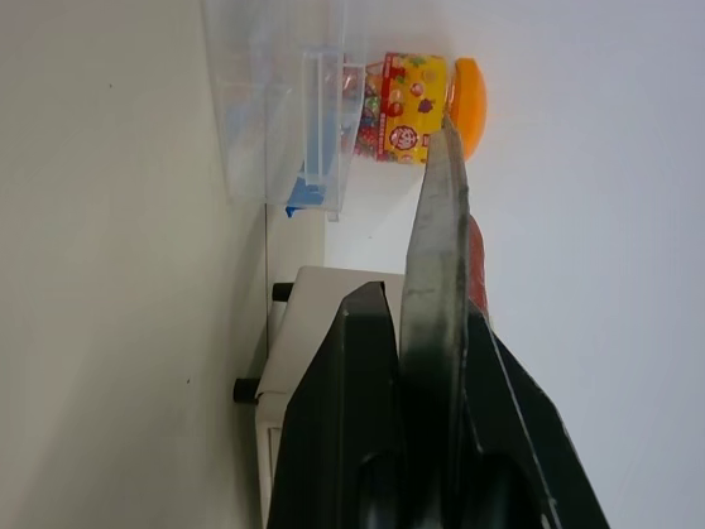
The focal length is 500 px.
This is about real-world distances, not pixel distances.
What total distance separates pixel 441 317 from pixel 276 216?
0.382m

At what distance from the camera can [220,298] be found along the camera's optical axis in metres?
0.299

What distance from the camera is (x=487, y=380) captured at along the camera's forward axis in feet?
0.217

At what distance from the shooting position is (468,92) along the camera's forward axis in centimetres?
52.9

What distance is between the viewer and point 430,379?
65 mm

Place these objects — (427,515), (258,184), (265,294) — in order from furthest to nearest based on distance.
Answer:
1. (265,294)
2. (258,184)
3. (427,515)

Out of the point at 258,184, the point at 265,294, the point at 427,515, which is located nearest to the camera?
the point at 427,515

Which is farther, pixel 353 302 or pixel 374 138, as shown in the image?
pixel 374 138

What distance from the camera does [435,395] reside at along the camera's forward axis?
0.064m

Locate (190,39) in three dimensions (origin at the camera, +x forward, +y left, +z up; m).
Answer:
(0.222, 0.073, 0.101)

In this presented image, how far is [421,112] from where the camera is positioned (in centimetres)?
52.4

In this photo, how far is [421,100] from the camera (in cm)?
52.1

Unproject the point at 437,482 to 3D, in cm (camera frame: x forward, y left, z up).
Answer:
(6.3, -1.1, -2.8)

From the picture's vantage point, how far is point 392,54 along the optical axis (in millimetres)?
534

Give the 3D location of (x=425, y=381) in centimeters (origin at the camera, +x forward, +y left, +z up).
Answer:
(6.5, -1.0, -1.5)

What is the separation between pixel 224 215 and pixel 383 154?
0.955 feet

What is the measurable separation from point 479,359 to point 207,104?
219 millimetres

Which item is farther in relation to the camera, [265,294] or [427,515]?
[265,294]

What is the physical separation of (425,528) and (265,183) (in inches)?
10.14

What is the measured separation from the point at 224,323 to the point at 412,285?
257 mm

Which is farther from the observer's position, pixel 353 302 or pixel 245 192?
pixel 245 192

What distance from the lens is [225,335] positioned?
318 millimetres
